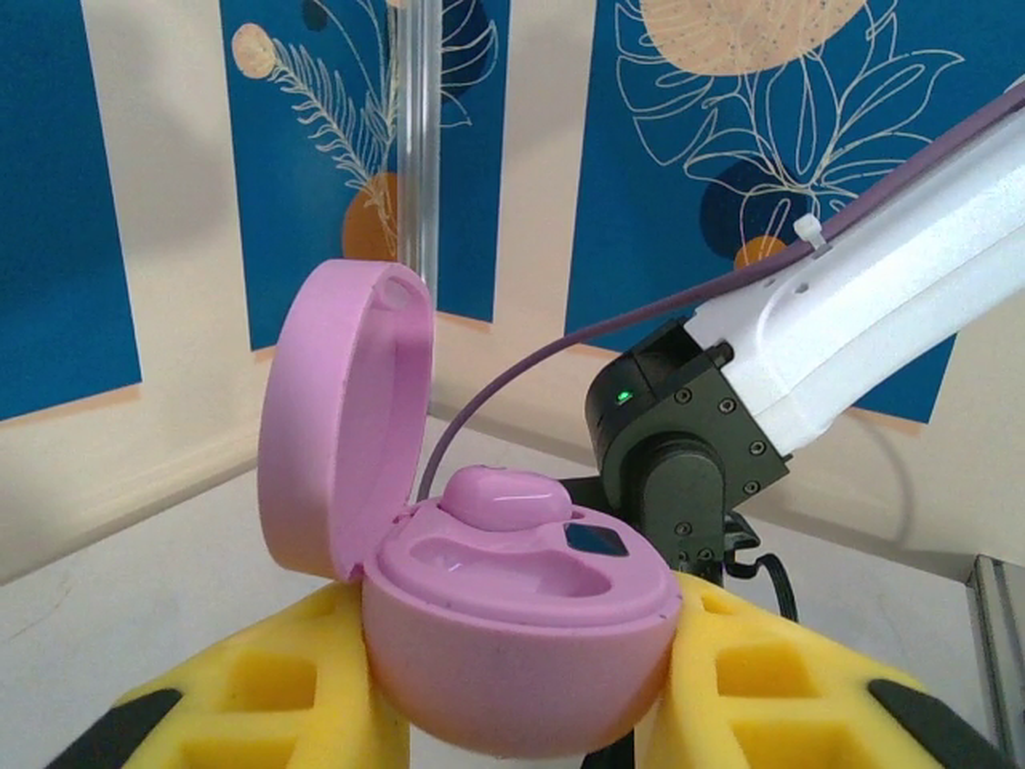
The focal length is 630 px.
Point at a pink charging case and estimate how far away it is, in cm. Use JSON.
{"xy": [521, 612], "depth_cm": 6.1}
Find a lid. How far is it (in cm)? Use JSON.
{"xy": [311, 428], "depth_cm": 6.2}
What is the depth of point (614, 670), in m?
0.06
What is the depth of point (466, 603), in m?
0.06
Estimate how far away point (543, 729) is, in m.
0.06
